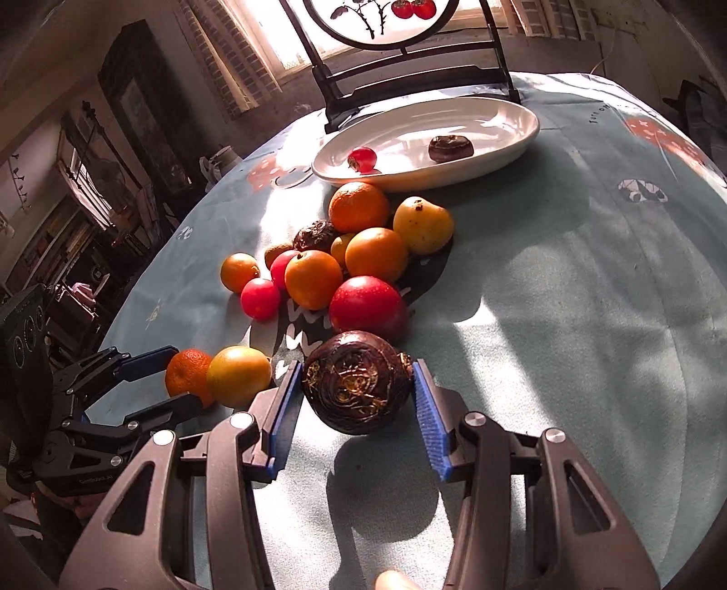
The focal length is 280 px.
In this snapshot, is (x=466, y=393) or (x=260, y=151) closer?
(x=466, y=393)

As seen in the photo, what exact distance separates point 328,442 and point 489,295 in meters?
0.116

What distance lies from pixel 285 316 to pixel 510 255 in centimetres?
16.0

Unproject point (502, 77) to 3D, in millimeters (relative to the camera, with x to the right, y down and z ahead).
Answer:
(247, -380, 327)

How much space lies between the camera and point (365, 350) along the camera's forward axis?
0.365 feet

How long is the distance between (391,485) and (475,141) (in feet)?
1.043

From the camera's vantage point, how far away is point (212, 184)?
1.060m

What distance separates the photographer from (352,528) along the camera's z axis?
0.306ft

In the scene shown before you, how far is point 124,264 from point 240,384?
3.472 meters

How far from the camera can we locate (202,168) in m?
1.105

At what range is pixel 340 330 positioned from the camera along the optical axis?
5.72 inches

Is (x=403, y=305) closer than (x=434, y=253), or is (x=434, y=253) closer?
(x=403, y=305)

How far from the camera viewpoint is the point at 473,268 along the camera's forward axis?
0.527ft

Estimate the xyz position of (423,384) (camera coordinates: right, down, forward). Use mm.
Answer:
(23, 33, 98)

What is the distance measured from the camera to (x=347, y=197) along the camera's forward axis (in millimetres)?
191

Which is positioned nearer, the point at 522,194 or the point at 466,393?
the point at 466,393

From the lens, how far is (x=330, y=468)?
0.117m
